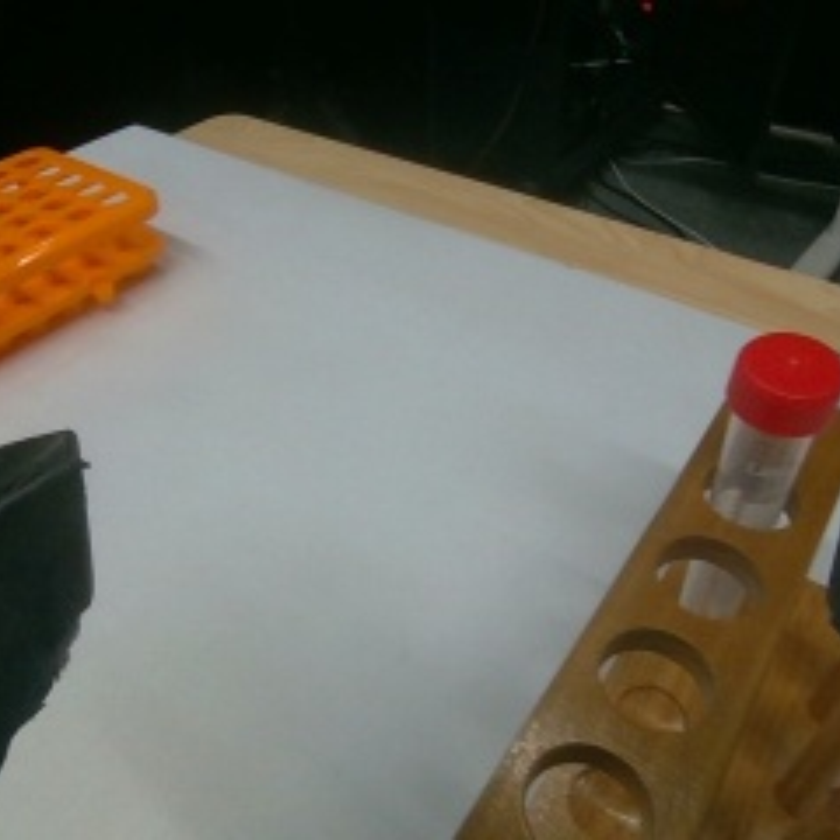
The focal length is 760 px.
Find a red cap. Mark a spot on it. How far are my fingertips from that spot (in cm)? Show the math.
Where the fingertips would meet: pixel (440, 463), depth ≈ 11.2 cm
Red cap: pixel (785, 386), depth ≈ 14.8 cm
Forward = object depth − fingertip depth = 14.8 − 11.2 = 3.6 cm
Right of the fingertips ≈ 7.0 cm
Down from the fingertips ≈ -1.3 cm
Distance = √(forward² + right² + down²) = √(3.6² + 7.0² + (-1.3)²) = 8.0 cm
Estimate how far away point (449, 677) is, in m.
0.247
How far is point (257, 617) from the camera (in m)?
0.268
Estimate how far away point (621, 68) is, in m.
1.755
